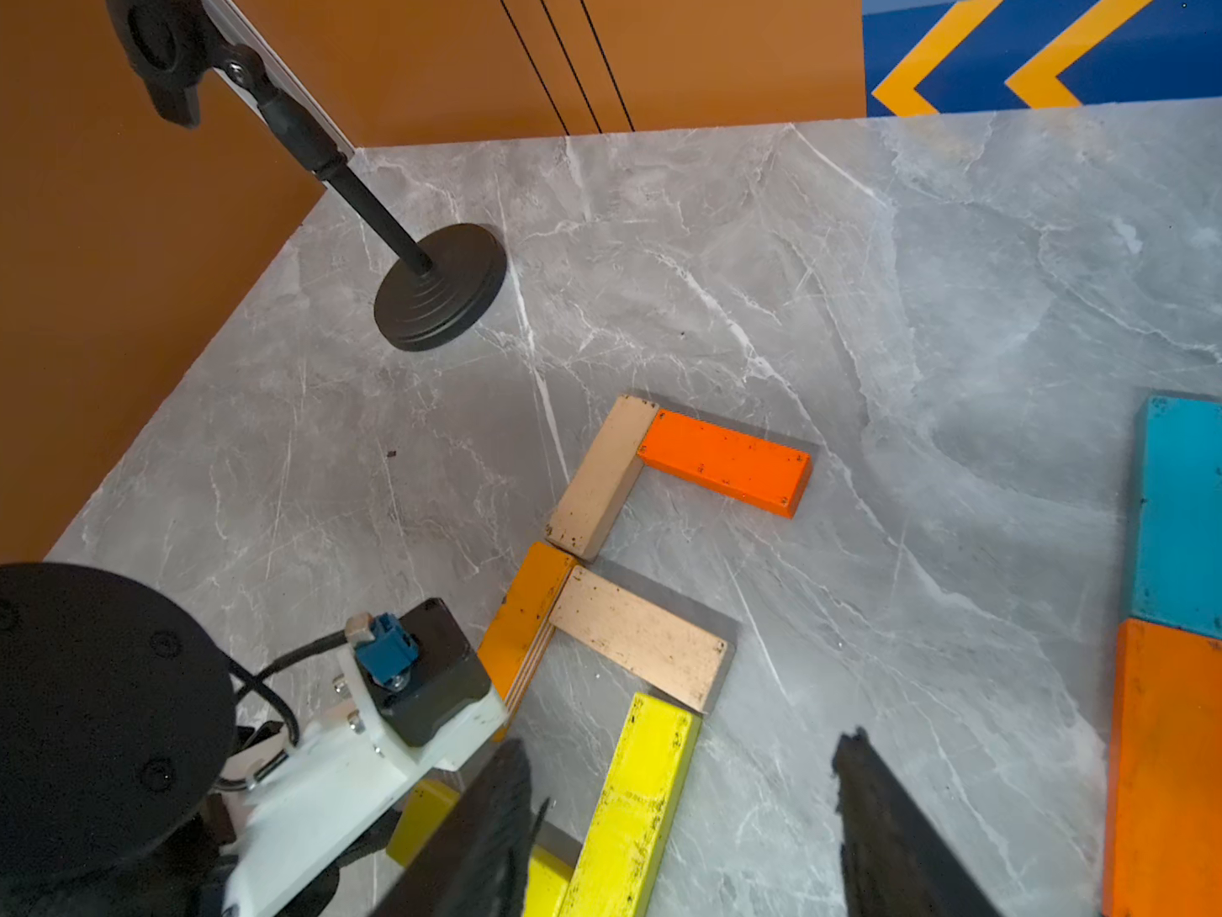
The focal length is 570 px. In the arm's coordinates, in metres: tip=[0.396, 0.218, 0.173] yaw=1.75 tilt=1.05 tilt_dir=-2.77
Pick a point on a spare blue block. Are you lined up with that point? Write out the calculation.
Spare blue block: at (1183, 516)
Going straight down, the gripper lands at: (816, 802)
Offset right in the image ≈ 0.149 m
Offset up in the image ≈ 0.086 m
Image right, in the arm's axes = (cos(yaw), sin(yaw)) = (cos(1.75), sin(1.75)) = (-0.178, 0.984)
Image up, in the arm's axes = (-sin(yaw), cos(yaw)) = (-0.984, -0.178)
Move = offset right * image right + offset up * image up = 0.149 * (-0.178, 0.984) + 0.086 * (-0.984, -0.178) = (-0.111, 0.131) m
Target = tip + move = (0.396, 0.218) + (-0.111, 0.131) = (0.285, 0.349) m
Length of the move = sqrt((-0.111)^2 + 0.131^2) = 0.172 m
Lined up (within 0.02 m)? 0.172 >= 0.02, so no
